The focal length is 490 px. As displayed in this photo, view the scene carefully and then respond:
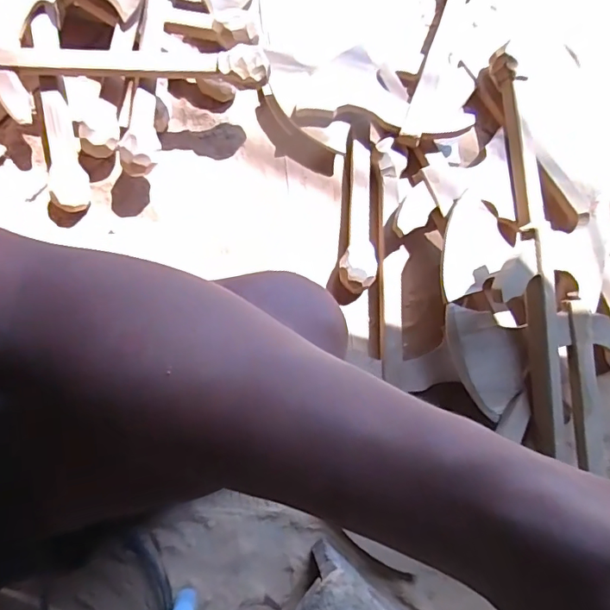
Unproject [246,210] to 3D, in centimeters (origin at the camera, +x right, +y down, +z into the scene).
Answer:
(-9.0, -14.6, 75.9)

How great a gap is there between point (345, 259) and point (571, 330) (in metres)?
0.29

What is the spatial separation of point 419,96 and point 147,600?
75.1cm

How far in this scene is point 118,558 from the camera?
2.043ft

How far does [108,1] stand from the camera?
670 mm

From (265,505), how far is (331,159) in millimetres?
492

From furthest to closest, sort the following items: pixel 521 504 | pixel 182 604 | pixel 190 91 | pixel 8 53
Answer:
pixel 190 91 → pixel 8 53 → pixel 182 604 → pixel 521 504

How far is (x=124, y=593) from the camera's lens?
0.61 meters

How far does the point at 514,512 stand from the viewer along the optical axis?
0.14 metres

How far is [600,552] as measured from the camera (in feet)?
0.43

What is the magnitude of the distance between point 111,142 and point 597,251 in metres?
0.66

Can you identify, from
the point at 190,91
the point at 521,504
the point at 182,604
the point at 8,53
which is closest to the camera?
the point at 521,504

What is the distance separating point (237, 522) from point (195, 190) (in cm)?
47.4

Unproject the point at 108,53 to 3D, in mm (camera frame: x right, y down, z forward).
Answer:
(-254, -325, 646)

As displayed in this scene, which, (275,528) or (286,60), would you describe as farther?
(286,60)

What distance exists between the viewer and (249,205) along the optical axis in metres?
0.75

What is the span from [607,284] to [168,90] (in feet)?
2.27

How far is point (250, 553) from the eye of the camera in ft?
2.07

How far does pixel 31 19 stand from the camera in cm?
65.8

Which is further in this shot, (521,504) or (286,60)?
(286,60)

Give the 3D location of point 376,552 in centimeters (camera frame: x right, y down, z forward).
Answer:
(9.3, 32.0, 63.0)

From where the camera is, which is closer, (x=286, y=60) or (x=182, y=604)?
(x=182, y=604)

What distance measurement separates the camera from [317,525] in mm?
637
